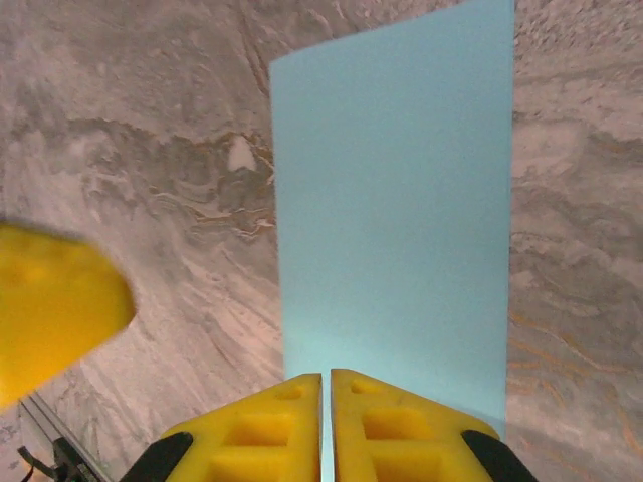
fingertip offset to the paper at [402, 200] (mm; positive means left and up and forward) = (-28, +25, +65)
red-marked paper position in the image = Not in frame.
